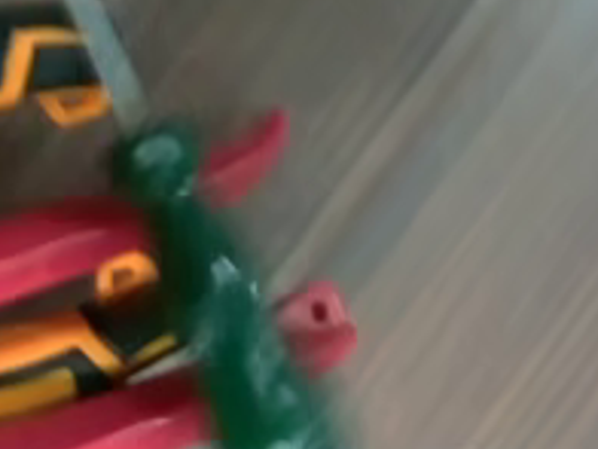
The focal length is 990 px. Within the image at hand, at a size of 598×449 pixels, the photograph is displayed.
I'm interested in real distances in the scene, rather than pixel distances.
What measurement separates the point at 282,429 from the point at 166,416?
19 mm

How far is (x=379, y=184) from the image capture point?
0.674ft

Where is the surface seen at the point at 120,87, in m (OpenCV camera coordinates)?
(-0.029, -0.022, 0.160)

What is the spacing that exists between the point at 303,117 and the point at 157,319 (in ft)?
0.186

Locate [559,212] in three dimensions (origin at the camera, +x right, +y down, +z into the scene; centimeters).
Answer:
(5.5, -0.3, 22.9)

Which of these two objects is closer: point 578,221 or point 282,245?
point 282,245

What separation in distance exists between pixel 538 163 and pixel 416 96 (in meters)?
0.035

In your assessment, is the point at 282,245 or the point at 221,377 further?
the point at 282,245

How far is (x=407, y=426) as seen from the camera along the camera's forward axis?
0.746 ft

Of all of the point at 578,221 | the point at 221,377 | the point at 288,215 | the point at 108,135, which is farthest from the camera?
the point at 578,221

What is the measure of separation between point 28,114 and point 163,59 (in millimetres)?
27

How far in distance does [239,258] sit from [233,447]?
2.7 cm

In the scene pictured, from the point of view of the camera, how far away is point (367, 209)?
0.206 metres

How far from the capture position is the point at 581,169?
228 millimetres

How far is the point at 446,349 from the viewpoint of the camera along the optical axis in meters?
0.226

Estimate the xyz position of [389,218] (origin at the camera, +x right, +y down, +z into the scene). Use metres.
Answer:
(0.017, -0.001, 0.209)

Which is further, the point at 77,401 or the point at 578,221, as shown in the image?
the point at 578,221

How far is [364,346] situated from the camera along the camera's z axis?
0.709 ft

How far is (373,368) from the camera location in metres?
0.219

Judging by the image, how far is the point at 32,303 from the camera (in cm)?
15.1

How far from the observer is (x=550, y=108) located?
219mm

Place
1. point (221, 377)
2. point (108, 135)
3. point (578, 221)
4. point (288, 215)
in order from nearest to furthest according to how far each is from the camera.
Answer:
point (221, 377) < point (108, 135) < point (288, 215) < point (578, 221)

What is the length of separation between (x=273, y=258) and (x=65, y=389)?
6.0 centimetres
